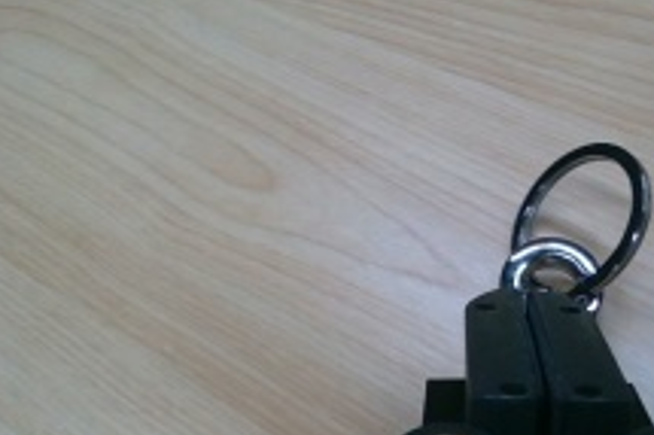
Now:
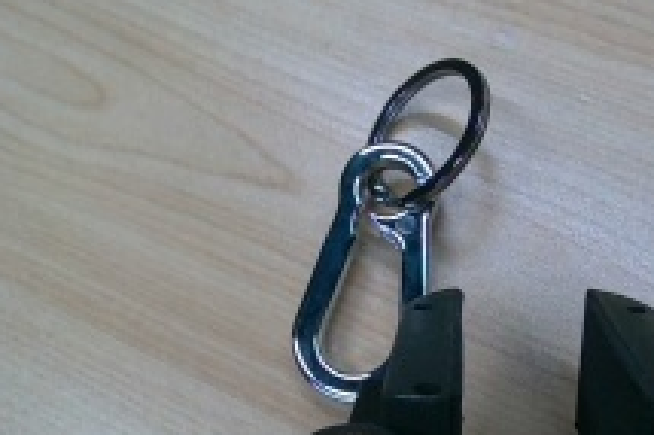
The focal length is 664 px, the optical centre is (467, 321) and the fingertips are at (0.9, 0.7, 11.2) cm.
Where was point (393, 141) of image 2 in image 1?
[558, 241]
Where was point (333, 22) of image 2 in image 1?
[509, 136]
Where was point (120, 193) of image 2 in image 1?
[279, 275]
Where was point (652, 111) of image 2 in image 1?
out of view
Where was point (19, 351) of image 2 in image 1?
[150, 425]
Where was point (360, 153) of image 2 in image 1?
[522, 251]
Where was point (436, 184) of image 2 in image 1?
[600, 279]
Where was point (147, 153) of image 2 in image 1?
[311, 239]
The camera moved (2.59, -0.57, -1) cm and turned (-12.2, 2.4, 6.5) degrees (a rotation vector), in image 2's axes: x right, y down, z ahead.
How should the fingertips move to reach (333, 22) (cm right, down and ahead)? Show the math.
Same point in image 1: (509, 136)
Lens distortion: small
With the camera's turn undone = (509, 136) rotated by (12.2, -2.4, -6.5) degrees = (452, -30)
Shift in x = 452 - 333 = 119 px
Pixels from centre = 452 - 467 = -15 px
Depth = (focal length * move right - pixels from centre * move ahead) / shift = (664 * 2.59 - (-15) * (-1)) / 119 = (1719.76 - 15) / 119 = 1704.76 / 119 = 14.3 cm
Right of the camera = (x - centre x) * depth / focal length = (333 - 467) * 14.3 / 664 = -2.9 cm
Down from the camera = (y - centre y) * depth / focal length = (22 - 321) * 14.3 / 664 = -6.4 cm
Offset = (right, down, depth) - fingertips = (-2.9, -6.4, 14.3) - (0.9, 0.7, 11.2) = (-3.8, -7.1, 3.1) cm
Between the fingers? no
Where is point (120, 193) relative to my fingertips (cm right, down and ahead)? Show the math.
Same point in image 1: (279, 275)
Lens distortion: small
With the camera's turn undone = (279, 275) rotated by (12.2, -2.4, -6.5) degrees = (229, 152)
Shift in x = 229 - 120 = 109 px
Pixels from centre = 229 - 467 = -238 px
Depth = (focal length * move right - pixels from centre * move ahead) / shift = (664 * 2.59 - (-238) * (-1)) / 109 = (1719.76 - 238) / 109 = 1481.76 / 109 = 13.6 cm
Right of the camera = (x - centre x) * depth / focal length = (120 - 467) * 13.6 / 664 = -7.1 cm
Down from the camera = (y - centre y) * depth / focal length = (193 - 321) * 13.6 / 664 = -2.6 cm
Offset = (right, down, depth) - fingertips = (-7.1, -2.6, 13.6) - (0.9, 0.7, 11.2) = (-8.0, -3.3, 2.4) cm
Between the fingers? no
